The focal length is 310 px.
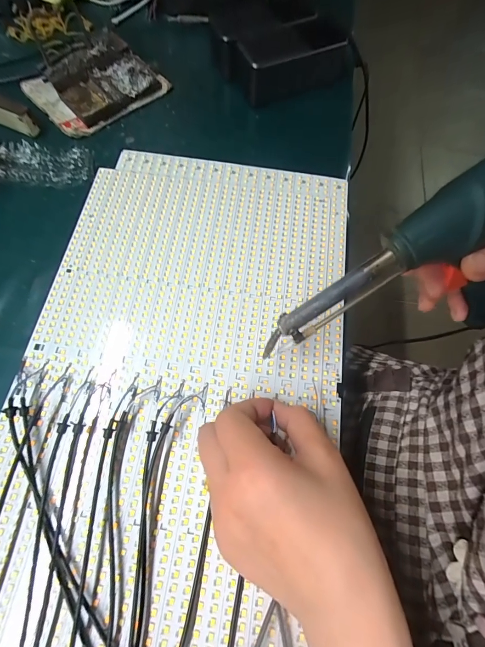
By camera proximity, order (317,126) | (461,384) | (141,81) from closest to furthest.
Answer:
(461,384) → (141,81) → (317,126)

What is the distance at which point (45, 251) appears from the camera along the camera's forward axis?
324mm

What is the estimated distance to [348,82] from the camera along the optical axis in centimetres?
42.6

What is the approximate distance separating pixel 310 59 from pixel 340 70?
58mm

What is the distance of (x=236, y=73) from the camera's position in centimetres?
38.9

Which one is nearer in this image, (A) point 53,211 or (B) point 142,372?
(B) point 142,372

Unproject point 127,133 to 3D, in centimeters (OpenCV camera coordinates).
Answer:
(-13.9, -22.9, 38.2)

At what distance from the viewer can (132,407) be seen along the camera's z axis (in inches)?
9.28

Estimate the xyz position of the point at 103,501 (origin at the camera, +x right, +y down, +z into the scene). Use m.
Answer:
(-0.095, 0.121, 0.214)

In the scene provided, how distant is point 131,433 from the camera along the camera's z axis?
230 millimetres

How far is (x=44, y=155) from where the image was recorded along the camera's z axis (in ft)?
1.166

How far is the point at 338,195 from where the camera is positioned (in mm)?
316

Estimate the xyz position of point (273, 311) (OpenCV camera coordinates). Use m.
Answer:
(0.026, -0.010, 0.268)

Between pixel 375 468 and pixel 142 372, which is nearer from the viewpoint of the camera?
pixel 142 372

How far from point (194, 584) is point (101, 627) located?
0.057m

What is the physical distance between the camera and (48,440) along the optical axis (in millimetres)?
226

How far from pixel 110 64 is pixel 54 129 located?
114 millimetres

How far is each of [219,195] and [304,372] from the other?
0.189 meters

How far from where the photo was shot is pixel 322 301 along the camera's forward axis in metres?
0.204

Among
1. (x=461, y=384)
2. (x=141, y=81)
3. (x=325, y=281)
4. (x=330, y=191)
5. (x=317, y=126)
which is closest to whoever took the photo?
(x=461, y=384)

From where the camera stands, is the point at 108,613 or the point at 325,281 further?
the point at 325,281

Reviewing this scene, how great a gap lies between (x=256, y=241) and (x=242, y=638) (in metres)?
0.286

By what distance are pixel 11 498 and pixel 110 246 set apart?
0.205 metres
